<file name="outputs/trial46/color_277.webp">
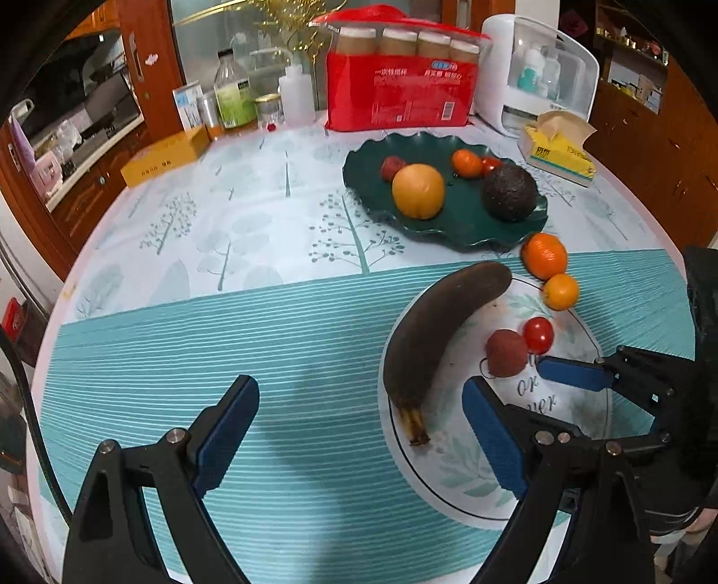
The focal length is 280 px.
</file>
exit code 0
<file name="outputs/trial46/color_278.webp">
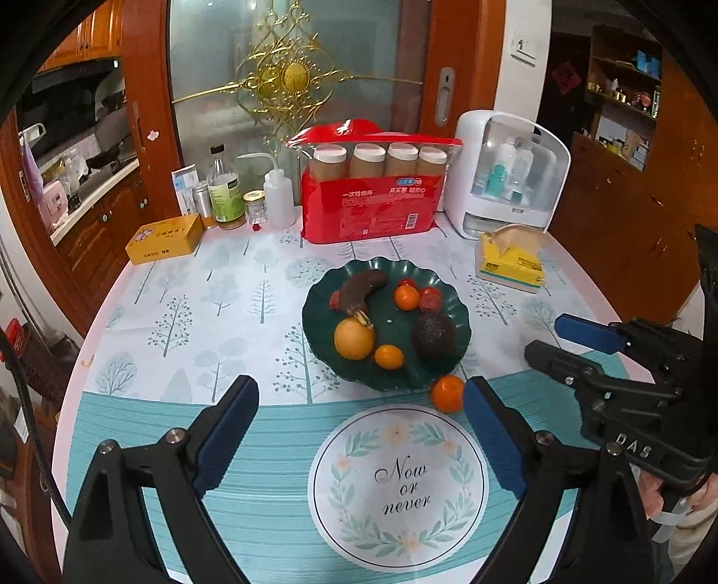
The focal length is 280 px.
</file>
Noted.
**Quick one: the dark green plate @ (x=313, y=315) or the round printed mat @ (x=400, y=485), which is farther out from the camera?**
dark green plate

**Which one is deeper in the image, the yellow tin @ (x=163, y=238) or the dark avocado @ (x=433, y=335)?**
yellow tin

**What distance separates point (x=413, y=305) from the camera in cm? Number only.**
39.7

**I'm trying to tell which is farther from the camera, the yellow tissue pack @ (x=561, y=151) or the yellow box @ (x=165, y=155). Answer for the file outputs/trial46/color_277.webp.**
yellow box

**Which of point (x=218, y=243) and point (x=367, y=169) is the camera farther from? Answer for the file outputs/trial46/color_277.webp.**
point (x=367, y=169)

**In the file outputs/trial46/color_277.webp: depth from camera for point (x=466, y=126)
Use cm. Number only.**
44.8

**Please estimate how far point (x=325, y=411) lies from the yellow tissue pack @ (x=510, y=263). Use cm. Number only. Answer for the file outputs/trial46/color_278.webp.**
40.1

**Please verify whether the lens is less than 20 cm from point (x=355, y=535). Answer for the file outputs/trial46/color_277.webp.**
yes

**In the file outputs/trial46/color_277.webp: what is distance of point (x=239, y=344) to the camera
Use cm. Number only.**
19.1

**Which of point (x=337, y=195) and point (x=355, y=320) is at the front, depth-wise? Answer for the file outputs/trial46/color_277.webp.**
point (x=355, y=320)

